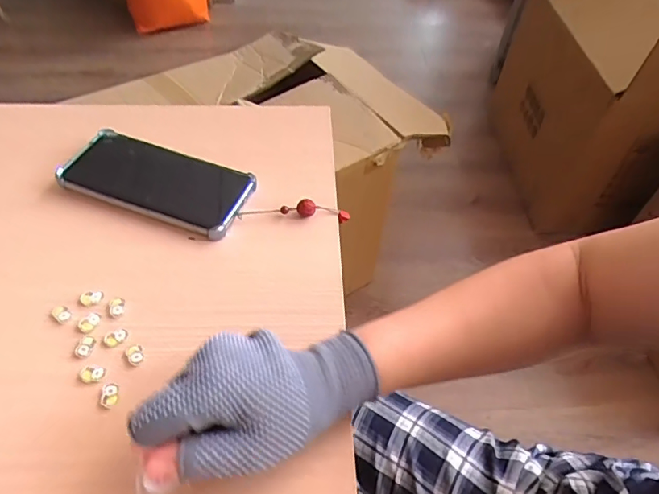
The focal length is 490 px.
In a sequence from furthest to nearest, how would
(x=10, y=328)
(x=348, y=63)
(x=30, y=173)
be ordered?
(x=348, y=63) → (x=30, y=173) → (x=10, y=328)

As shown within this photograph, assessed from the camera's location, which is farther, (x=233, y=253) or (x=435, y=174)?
(x=435, y=174)

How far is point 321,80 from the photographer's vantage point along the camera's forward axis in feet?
3.220

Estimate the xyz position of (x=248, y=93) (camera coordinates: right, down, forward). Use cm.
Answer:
(-15.9, -30.2, 96.4)

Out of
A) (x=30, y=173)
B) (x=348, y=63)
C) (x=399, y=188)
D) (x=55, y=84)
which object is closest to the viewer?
(x=30, y=173)

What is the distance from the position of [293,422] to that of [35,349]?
208mm

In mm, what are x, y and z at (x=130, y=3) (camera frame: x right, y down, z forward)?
(-829, -1013, 2039)

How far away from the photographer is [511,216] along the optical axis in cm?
145.2

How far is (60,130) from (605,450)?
1.154m

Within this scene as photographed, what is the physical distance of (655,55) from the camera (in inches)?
37.52

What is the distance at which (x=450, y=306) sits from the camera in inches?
13.68

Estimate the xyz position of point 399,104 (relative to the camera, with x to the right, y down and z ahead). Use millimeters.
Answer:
(161, -325, 1122)

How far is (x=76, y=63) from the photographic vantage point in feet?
5.811

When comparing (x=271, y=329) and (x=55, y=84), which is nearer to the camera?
(x=271, y=329)

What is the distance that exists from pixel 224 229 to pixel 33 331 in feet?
0.525

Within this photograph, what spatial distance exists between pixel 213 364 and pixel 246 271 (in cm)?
14.0

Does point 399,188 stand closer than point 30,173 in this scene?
No

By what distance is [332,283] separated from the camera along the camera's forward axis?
0.400 metres

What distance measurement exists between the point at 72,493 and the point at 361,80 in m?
0.981

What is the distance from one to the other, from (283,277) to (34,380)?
0.625 feet

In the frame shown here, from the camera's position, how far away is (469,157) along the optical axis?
1601 mm

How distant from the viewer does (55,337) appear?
0.358m

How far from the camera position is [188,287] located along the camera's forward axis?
39.2cm
